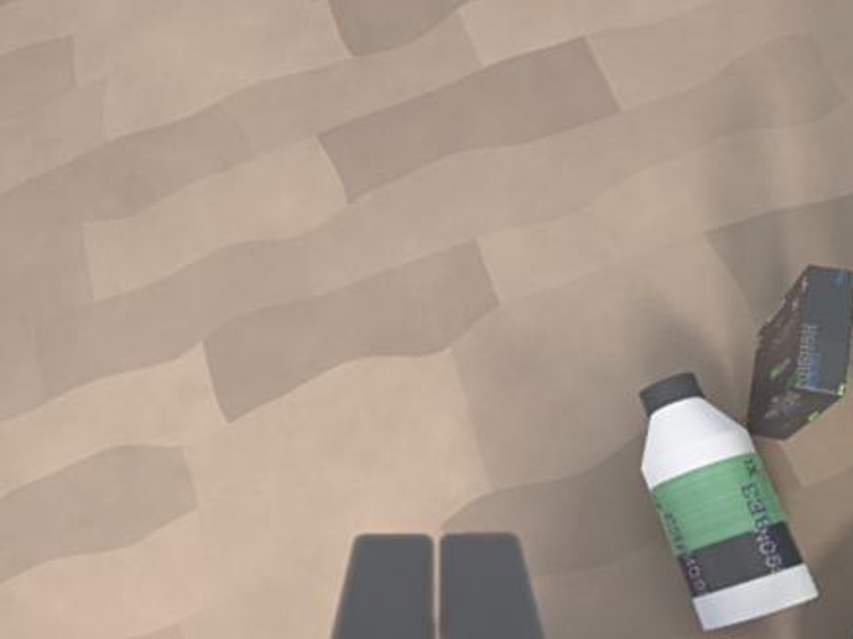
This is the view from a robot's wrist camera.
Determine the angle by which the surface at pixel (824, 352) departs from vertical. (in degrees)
90

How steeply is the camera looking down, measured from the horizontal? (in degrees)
69

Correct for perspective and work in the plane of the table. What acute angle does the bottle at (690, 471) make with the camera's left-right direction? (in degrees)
73

